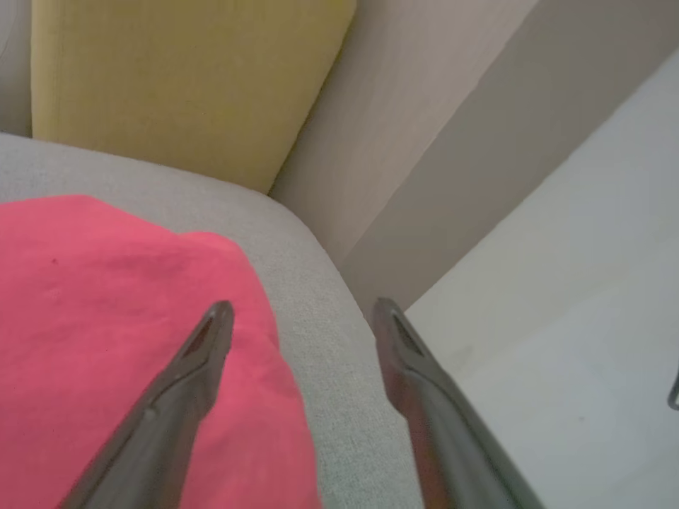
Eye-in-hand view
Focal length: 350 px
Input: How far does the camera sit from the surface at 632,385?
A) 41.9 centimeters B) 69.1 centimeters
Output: A
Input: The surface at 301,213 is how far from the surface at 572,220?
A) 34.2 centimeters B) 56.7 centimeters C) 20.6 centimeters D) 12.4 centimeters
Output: A
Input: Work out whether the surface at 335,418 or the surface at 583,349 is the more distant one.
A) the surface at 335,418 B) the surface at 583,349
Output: B
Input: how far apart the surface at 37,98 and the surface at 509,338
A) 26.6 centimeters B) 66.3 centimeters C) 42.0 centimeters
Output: B
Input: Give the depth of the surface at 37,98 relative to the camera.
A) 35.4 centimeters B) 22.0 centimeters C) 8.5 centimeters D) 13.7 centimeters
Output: A
